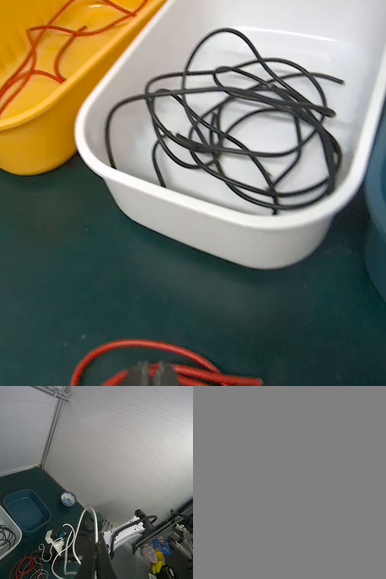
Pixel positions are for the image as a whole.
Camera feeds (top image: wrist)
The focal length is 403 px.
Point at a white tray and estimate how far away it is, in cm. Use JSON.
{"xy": [209, 228], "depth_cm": 20.8}
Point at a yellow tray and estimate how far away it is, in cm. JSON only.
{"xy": [23, 147], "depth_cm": 28.3}
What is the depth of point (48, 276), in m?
0.26
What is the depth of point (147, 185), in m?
0.21
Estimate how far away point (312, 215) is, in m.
0.18
